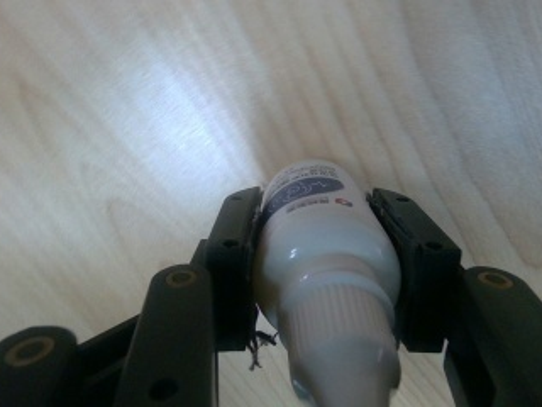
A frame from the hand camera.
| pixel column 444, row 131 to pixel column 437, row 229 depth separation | 1.4 inches |
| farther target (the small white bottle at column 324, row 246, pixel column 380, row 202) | pixel column 380, row 202 |
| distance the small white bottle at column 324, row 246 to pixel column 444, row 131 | 2.8 inches |
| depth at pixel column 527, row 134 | 4.5 inches |
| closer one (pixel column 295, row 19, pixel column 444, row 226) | pixel column 295, row 19 |
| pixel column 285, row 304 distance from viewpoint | 2.7 inches |
